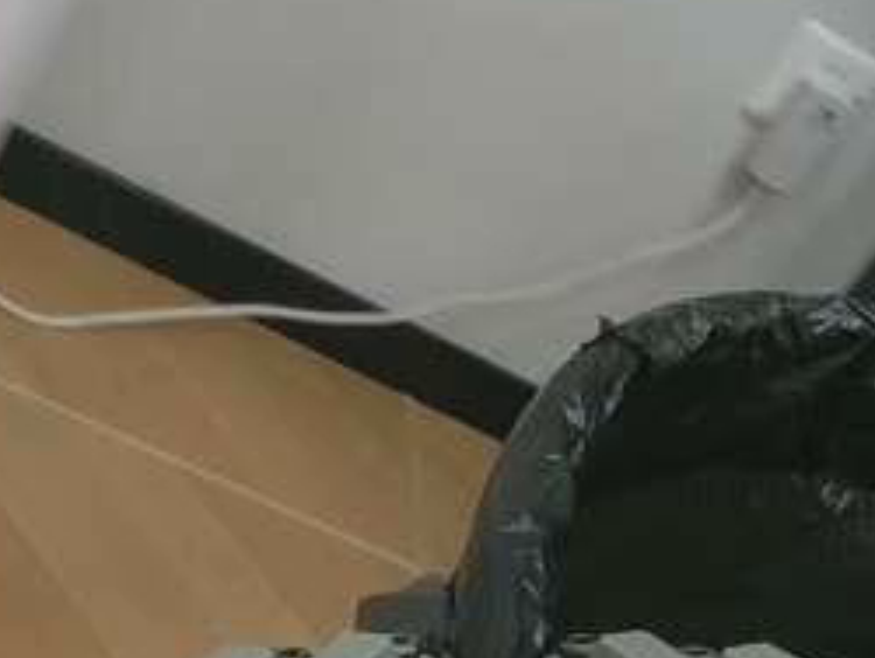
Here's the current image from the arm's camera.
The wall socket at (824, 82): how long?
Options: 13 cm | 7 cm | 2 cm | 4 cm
13 cm
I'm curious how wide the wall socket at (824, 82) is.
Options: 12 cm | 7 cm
7 cm
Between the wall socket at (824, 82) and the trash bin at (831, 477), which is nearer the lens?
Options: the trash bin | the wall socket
the trash bin
